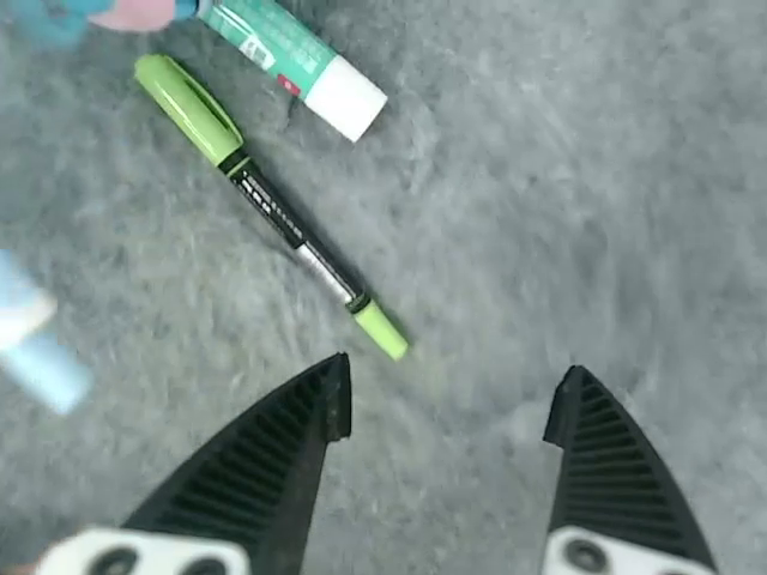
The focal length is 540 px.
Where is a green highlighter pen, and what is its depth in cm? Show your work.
Position in the image: (185, 101)
Edge pixels: (144, 56), (408, 344)
Apparent span = √((408 - 144)² + (344 - 56)²) = 391 px
Actual span ≈ 14.1 cm
Depth = focal length · actual span / apparent span = 540 · 14.1 / 391 = 19.5 cm
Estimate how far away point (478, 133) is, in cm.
20.4
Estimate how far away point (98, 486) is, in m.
0.233
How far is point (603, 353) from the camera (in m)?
0.233
